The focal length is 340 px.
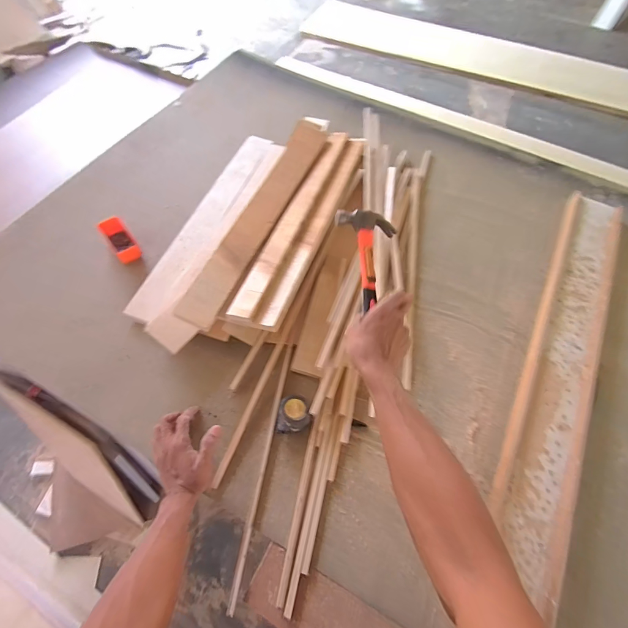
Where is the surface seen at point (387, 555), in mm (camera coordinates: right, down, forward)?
(114, 380, 525)

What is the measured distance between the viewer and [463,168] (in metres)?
1.00

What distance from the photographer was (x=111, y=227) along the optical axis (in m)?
0.78

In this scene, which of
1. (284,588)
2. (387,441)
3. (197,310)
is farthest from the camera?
(197,310)

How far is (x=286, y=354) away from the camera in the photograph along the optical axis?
67.4 centimetres

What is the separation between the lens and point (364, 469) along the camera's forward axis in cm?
58.7

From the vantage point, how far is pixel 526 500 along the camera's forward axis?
0.57 metres

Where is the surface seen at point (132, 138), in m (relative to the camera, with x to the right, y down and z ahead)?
(-0.514, -0.494, 0.977)

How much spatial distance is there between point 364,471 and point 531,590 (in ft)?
0.95

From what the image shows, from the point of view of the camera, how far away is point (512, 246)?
2.759ft

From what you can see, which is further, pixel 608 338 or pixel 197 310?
pixel 608 338

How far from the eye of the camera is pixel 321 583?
50.7 centimetres

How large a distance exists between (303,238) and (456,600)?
61.4cm

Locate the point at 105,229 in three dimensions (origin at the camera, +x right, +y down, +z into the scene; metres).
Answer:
(-0.476, -0.192, 0.778)

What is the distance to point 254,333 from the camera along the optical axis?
683 mm

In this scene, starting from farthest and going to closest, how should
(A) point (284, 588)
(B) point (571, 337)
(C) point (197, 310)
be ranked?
1. (B) point (571, 337)
2. (C) point (197, 310)
3. (A) point (284, 588)

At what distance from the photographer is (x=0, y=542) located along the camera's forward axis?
113.9 cm

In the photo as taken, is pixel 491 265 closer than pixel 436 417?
No

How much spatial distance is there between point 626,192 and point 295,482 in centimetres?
115.4

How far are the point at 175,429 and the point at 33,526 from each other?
44.35 inches

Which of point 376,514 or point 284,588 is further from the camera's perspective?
point 376,514

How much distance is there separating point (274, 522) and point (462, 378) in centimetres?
44.0

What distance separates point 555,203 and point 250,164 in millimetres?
811
